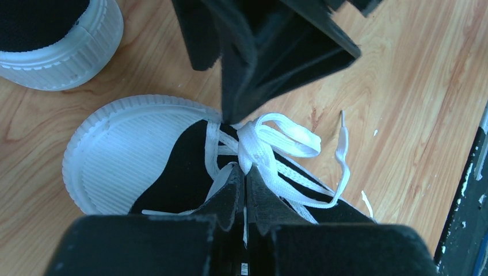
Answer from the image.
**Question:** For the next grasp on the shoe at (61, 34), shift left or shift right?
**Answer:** left

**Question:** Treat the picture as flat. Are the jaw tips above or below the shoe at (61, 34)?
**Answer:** below

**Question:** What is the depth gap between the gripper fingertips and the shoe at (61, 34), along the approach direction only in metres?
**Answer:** 0.028

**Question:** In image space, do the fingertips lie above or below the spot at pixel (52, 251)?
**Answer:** above

